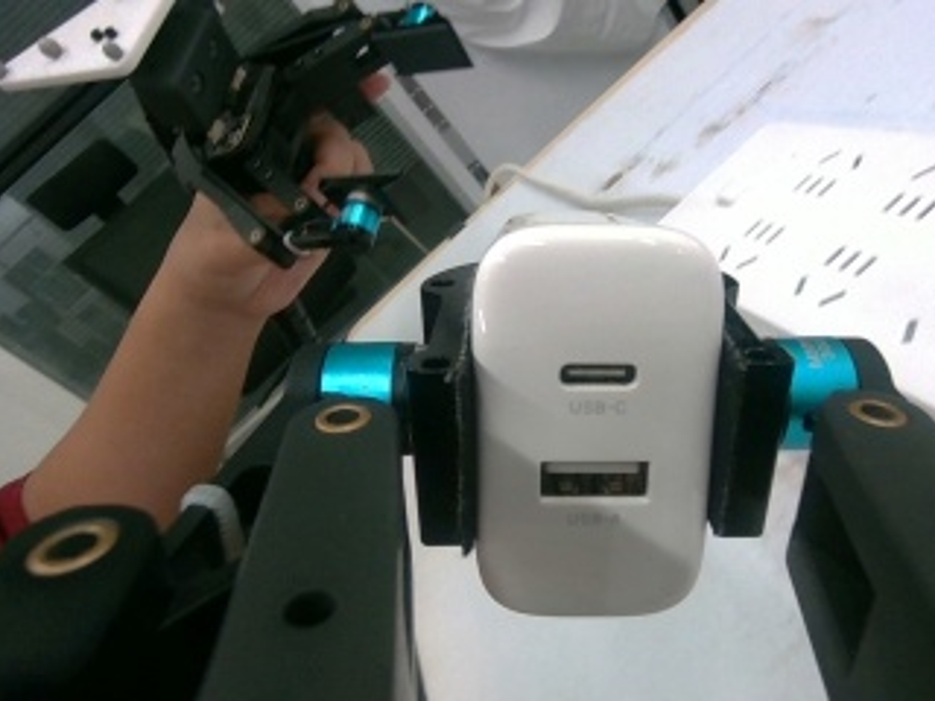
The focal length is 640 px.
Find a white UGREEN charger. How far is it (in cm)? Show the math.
Position in the image: (597, 296)
Opposite edges: (597, 223), (597, 614)
Size in the image = 614 - 223 = 391 px
True size ≈ 5.9 cm
Depth = focal length * true size / size in the image = 640 * 5.9 / 391 = 9.7 cm
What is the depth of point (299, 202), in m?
0.253
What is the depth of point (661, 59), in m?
0.522
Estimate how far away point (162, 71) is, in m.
0.242
